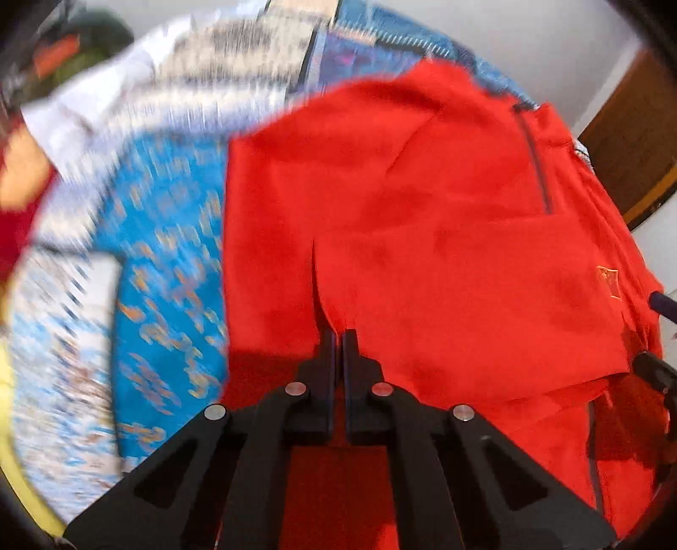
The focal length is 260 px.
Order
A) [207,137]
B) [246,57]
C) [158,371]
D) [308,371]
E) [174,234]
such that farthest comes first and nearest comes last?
[246,57] → [207,137] → [174,234] → [158,371] → [308,371]

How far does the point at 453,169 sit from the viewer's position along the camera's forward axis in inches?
7.09

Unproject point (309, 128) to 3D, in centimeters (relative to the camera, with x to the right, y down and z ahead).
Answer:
(-2.3, -11.3, 18.1)

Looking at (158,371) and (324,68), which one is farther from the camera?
(324,68)

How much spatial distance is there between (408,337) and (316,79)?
0.30m

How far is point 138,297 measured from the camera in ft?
0.43

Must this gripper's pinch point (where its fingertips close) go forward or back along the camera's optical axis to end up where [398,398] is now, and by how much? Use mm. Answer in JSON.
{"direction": "back", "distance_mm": 59}

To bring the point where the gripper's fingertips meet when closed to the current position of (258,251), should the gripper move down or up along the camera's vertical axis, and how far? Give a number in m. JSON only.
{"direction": "up", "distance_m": 0.048}

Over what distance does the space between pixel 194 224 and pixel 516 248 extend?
0.781 ft

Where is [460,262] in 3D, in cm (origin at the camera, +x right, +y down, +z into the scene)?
(8.3, -0.6, 16.4)

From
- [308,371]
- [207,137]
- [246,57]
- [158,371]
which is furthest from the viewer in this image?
[246,57]

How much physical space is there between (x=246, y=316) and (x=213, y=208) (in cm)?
9.1

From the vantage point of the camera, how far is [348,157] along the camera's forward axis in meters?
0.18

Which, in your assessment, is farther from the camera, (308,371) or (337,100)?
(337,100)

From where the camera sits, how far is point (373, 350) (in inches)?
5.85

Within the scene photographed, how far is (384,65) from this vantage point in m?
0.32

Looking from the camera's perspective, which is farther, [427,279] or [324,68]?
[324,68]

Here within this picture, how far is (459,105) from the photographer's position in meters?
0.18

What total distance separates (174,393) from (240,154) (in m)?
0.17

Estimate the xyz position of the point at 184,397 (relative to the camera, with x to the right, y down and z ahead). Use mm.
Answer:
(-98, 79, 130)

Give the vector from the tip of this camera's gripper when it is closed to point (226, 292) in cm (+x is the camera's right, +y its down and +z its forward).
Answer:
(-6.9, -2.2, 1.9)

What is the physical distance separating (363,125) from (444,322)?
158 mm

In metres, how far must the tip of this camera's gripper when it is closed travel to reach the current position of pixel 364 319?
0.03

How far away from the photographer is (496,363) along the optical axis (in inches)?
5.16

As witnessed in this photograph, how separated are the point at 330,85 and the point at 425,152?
0.550 feet

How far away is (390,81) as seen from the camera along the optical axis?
0.573ft

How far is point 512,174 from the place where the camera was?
17.6 cm
